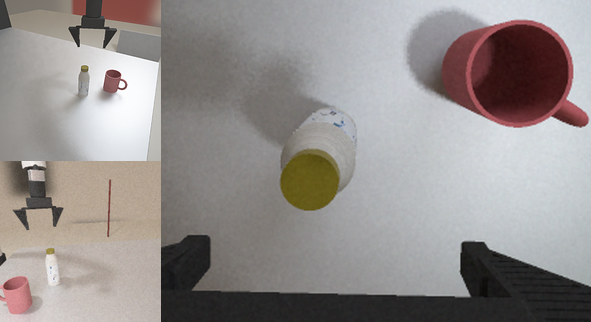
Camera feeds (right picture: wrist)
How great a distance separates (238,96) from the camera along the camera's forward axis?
0.348 meters

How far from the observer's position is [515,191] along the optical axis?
14.77 inches

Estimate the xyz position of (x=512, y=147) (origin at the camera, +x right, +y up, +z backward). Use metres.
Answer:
(0.116, 0.013, -0.366)

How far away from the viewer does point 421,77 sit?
0.349 m

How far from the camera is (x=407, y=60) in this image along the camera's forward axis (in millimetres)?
345

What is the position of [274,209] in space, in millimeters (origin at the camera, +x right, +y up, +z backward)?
(-87, -40, -372)

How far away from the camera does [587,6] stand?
34.0cm

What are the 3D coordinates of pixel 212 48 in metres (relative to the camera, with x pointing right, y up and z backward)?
(-0.134, 0.093, -0.338)

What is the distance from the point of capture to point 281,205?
37.1 cm

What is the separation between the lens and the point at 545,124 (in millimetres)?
362

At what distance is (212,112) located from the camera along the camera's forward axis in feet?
1.149

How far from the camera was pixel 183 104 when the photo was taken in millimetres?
348
